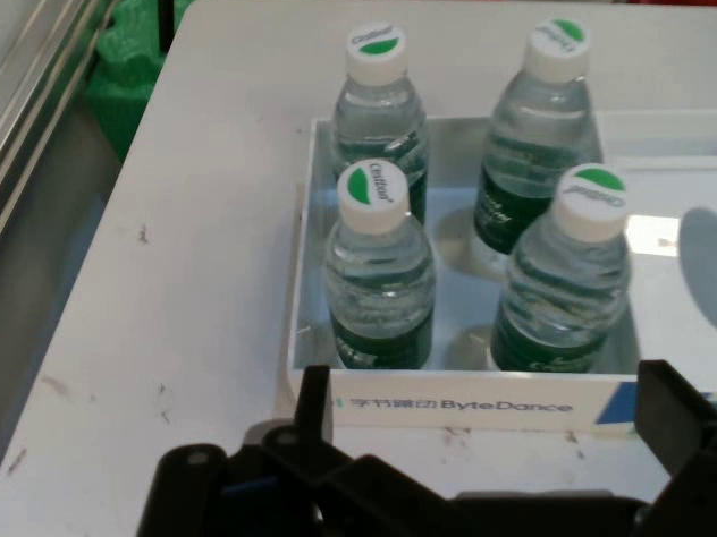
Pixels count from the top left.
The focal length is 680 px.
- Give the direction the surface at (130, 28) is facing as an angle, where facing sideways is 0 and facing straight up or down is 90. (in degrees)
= 89
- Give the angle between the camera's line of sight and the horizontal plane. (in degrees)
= 57
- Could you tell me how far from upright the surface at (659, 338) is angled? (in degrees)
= 86
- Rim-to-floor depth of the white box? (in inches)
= 3.1
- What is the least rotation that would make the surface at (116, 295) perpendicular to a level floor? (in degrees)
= 90
